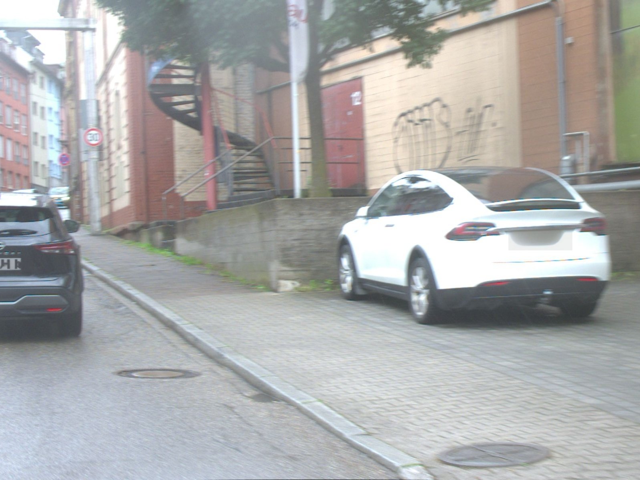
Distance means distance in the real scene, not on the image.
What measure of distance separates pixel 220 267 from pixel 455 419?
15123 millimetres

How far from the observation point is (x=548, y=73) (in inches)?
987

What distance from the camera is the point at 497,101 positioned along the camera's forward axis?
2656cm

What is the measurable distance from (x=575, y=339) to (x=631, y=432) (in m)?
5.15

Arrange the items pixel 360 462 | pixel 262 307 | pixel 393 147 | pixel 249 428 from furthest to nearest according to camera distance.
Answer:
1. pixel 393 147
2. pixel 262 307
3. pixel 249 428
4. pixel 360 462

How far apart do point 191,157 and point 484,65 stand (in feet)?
38.5

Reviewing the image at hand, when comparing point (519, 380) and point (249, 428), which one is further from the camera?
point (519, 380)

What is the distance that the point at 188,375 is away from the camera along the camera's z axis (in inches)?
518

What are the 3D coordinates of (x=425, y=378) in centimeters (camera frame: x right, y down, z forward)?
(90, 117, 1168)

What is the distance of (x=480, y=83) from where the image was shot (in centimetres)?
2716

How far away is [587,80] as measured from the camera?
78.6ft

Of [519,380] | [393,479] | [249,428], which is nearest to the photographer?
[393,479]

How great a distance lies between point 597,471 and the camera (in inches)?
316

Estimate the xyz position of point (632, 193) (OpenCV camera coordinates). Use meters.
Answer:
(5.05, -0.75, 22.19)

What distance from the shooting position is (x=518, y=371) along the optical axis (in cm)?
1202

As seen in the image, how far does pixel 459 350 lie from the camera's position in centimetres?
1350

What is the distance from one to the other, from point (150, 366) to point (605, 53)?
41.1ft

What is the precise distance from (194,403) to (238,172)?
2267 cm

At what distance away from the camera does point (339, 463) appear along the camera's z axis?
872 centimetres

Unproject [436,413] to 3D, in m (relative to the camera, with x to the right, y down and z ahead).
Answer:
(0.86, 1.27, 10.11)

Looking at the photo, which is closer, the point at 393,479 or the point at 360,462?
the point at 393,479

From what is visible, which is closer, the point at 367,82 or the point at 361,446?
the point at 361,446

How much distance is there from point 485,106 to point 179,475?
19660 mm
